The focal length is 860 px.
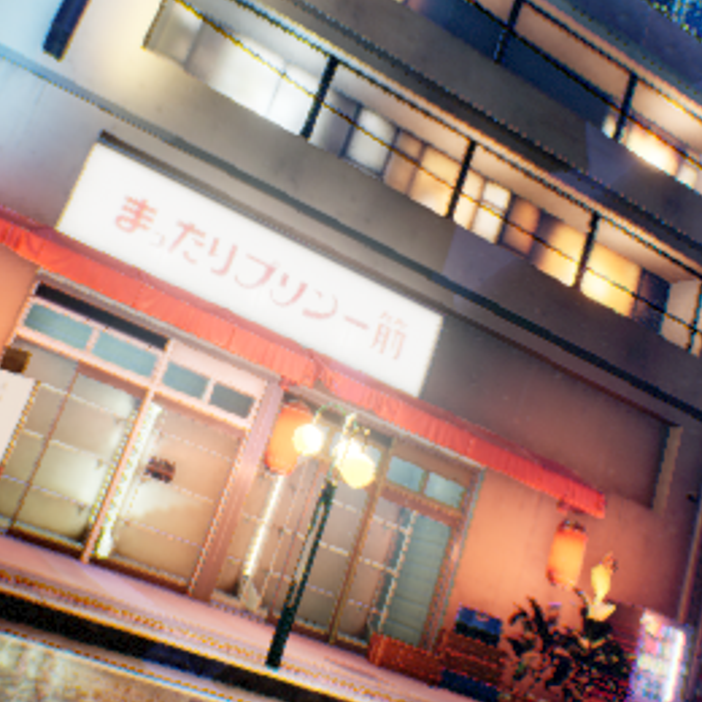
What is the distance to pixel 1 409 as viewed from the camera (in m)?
8.34

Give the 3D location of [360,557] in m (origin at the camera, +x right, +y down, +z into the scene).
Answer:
(0.09, 3.33, 14.41)

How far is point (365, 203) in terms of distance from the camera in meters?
13.4

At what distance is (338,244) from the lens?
515 inches

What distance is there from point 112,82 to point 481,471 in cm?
816

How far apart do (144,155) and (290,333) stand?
3.34 metres

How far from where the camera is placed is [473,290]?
1419cm

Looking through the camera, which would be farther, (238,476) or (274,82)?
(274,82)

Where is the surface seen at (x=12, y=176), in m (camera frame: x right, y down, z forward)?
(-4.46, -2.30, 10.86)

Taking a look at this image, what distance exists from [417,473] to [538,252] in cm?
465

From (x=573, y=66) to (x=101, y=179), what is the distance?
388 inches

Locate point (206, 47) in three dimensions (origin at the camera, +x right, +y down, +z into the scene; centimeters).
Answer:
(-234, -488, 1339)

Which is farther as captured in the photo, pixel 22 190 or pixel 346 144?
pixel 346 144

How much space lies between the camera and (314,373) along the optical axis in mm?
11621

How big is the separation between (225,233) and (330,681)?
21.7 feet

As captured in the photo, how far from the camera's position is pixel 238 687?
23.5 feet

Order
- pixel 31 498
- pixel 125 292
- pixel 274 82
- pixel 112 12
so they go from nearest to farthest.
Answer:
pixel 125 292 → pixel 112 12 → pixel 31 498 → pixel 274 82

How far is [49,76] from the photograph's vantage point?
36.6ft

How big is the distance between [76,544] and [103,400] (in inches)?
84.9

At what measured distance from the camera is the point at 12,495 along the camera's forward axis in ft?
40.6

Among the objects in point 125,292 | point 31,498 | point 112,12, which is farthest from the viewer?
point 31,498

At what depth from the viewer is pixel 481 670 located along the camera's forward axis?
12595mm

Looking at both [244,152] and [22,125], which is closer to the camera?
[22,125]
